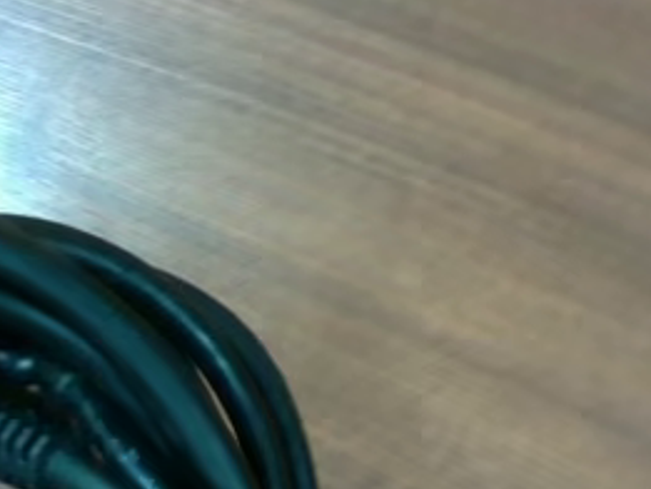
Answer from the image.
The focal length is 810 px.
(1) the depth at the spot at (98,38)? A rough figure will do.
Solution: The spot at (98,38) sits about 12 inches away.
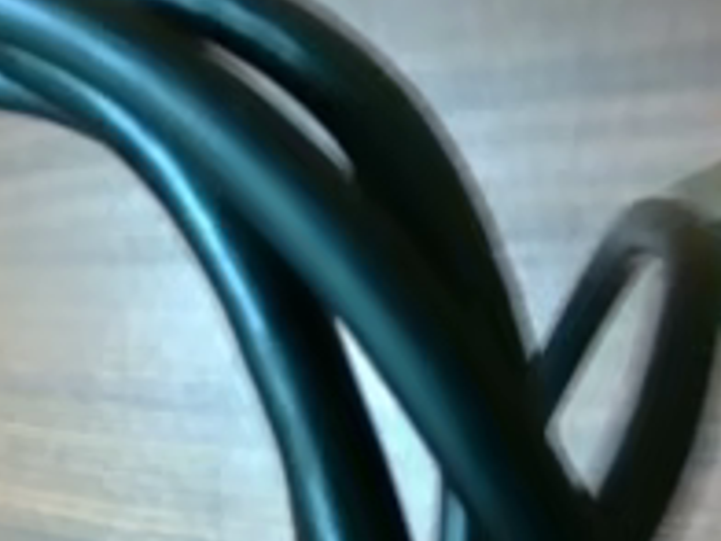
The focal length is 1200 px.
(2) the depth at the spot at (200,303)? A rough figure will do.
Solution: The spot at (200,303) sits about 16 inches away.
